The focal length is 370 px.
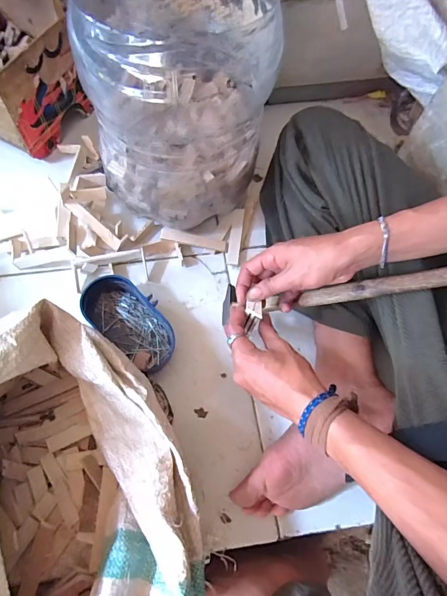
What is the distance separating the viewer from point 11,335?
33.9cm

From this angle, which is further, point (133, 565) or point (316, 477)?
point (316, 477)

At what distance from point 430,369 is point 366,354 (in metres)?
0.112

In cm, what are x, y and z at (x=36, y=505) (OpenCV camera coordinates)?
(-22.4, 24.6, 43.0)

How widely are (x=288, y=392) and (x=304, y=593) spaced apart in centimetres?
20.9

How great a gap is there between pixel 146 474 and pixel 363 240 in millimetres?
329

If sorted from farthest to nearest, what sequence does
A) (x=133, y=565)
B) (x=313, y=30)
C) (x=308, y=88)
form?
(x=308, y=88), (x=313, y=30), (x=133, y=565)

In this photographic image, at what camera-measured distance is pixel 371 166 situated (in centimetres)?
52.0

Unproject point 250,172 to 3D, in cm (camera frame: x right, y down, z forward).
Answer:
(3.9, -18.8, 55.1)

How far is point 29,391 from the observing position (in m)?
0.465

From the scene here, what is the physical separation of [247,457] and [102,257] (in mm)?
344

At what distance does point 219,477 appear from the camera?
1.584 ft

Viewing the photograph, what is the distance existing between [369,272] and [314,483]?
0.255 metres

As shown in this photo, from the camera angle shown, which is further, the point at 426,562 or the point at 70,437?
the point at 70,437

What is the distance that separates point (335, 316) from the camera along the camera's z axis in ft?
1.686

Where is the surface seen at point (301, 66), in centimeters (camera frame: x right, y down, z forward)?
(13.8, -41.9, 66.5)

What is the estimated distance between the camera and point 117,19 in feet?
1.551

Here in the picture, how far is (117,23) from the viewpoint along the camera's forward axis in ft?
1.570

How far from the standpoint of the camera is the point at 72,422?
453 millimetres

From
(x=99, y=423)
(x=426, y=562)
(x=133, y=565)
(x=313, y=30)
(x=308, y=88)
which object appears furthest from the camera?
(x=308, y=88)

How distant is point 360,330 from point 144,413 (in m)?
0.297

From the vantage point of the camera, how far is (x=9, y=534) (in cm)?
41.3

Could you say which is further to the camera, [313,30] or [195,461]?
[313,30]
